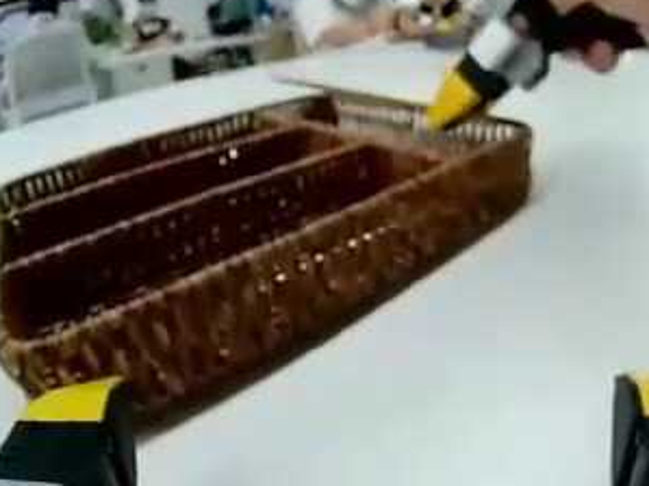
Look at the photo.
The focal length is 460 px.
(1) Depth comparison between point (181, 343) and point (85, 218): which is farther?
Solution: Point (85, 218).
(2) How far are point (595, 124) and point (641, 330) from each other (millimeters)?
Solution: ~503 millimeters.
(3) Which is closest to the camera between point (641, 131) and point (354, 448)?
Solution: Point (354, 448).
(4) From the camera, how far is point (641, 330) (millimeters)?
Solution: ~189 millimeters.
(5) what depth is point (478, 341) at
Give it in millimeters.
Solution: ~206 millimeters.
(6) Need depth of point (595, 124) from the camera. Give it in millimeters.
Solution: ~575 millimeters.
